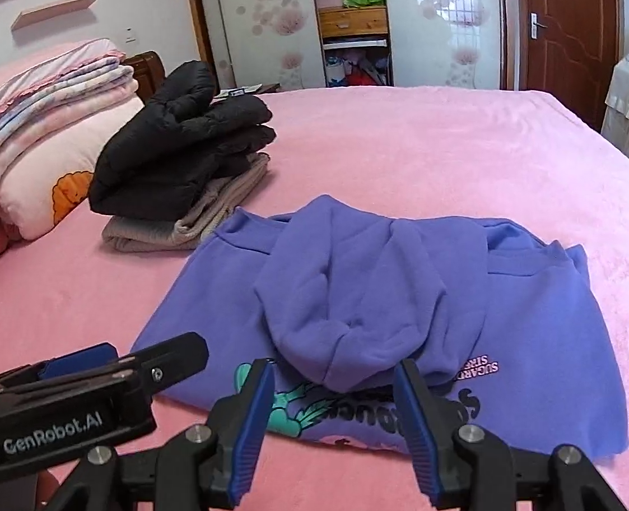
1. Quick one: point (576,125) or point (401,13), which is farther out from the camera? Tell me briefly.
Probably point (401,13).
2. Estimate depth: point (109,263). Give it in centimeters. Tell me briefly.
It's about 55.0 cm away.
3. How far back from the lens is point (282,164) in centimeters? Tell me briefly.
Looks like 75.0 cm.
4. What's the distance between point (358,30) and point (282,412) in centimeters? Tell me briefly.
It's about 234.0 cm.
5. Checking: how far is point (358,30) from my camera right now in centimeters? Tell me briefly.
I'd estimate 191.3 cm.
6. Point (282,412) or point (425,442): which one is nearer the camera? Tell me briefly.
Point (425,442) is closest.
